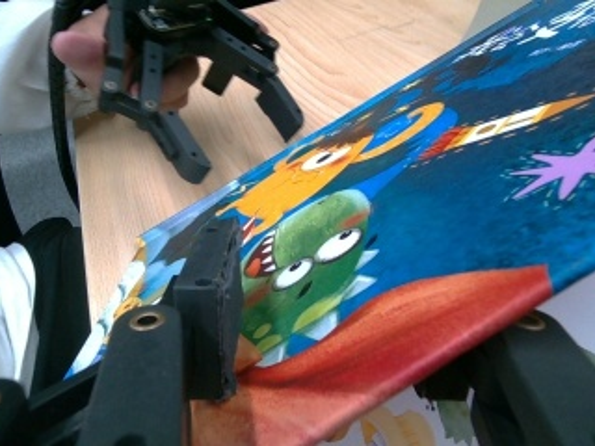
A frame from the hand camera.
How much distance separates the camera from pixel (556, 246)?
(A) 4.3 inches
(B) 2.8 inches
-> B
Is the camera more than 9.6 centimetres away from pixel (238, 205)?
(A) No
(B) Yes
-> B
